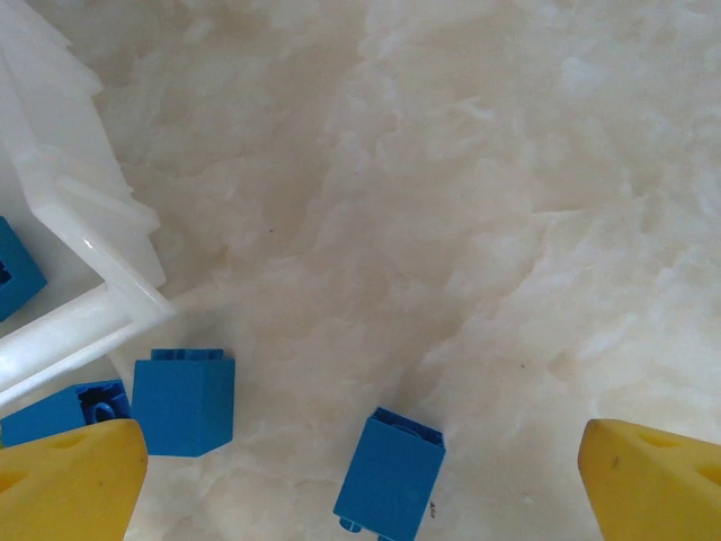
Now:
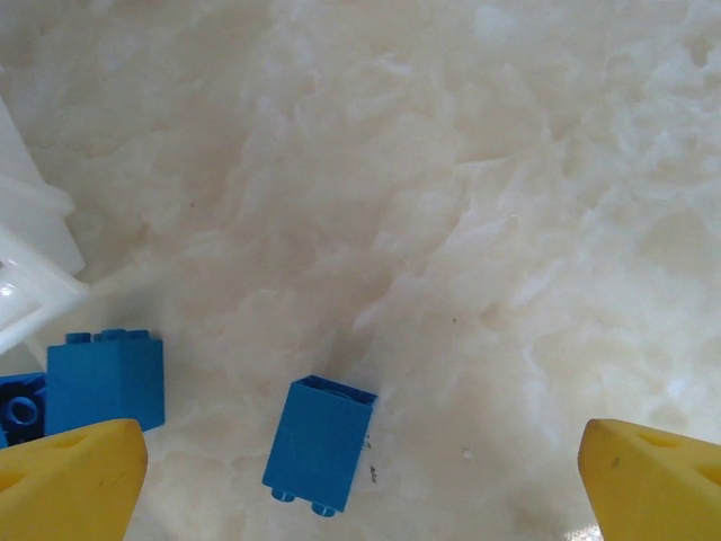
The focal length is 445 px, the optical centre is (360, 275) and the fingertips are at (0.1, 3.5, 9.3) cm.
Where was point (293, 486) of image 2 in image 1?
[361, 517]
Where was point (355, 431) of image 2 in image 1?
[428, 470]
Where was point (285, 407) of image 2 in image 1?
[361, 439]
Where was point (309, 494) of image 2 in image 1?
[377, 526]
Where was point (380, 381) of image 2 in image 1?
[444, 419]
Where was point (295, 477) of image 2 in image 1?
[365, 508]
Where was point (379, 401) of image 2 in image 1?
[443, 439]
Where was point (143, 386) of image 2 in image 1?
[218, 404]
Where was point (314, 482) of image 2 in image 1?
[383, 516]
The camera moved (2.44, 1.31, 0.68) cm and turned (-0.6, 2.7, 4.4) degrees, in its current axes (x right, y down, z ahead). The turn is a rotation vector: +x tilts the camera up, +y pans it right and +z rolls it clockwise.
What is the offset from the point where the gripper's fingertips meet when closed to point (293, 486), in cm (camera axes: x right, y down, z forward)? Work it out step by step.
Match in image 1: (361, 517)
Lens distortion: small
Corrected for the turn = (361, 517) rotated by (0.6, -2.7, -4.4) degrees = (358, 511)
Shift in x = 358 − 293 = 65 px
Pixels from centre = 358 − 360 = -2 px
Depth = (focal length × move right − pixels from centre × move ahead) ÷ shift = (445 × 2.44 − (-2) × 0.68) ÷ 65 = (1085.8 − (-1.36)) ÷ 65 = 1087.16 ÷ 65 = 16.7 cm
Right of the camera = (x − centre x) × depth ÷ focal length = (293 − 360) × 16.7 ÷ 445 = -2.5 cm
Down from the camera = (y − centre y) × depth ÷ focal length = (486 − 275) × 16.7 ÷ 445 = 7.9 cm
From the fingertips = (right, down, depth) − fingertips = (-2.5, 7.9, 16.7) − (0.1, 3.5, 9.3) = (-2.6, 4.4, 7.4) cm
Would the fingertips close on that exact spot? no
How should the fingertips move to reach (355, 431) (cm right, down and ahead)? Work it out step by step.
Match in image 1: (428, 470)
Lens distortion: small
Corrected for the turn = (428, 470) rotated by (0.6, -2.7, -4.4) degrees = (421, 458)
Shift in x = 421 − 355 = 66 px
Pixels from centre = 421 − 360 = 61 px
Depth = (focal length × move right − pixels from centre × move ahead) ÷ shift = (445 × 2.44 − 61 × 0.68) ÷ 66 = (1085.8 − 41.48) ÷ 66 = 1044.32 ÷ 66 = 15.8 cm
Right of the camera = (x − centre x) × depth ÷ focal length = (355 − 360) × 15.8 ÷ 445 = -0.2 cm
Down from the camera = (y − centre y) × depth ÷ focal length = (431 − 275) × 15.8 ÷ 445 = 5.5 cm
From the fingertips = (right, down, depth) − fingertips = (-0.2, 5.5, 15.8) − (0.1, 3.5, 9.3) = (-0.3, 2.0, 6.5) cm
Would the fingertips close on that exact spot? no
